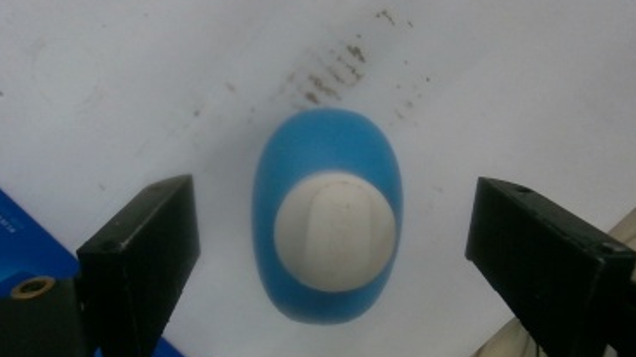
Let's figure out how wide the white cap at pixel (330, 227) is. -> ~1.3 in
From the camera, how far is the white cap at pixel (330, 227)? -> ~3.7 in
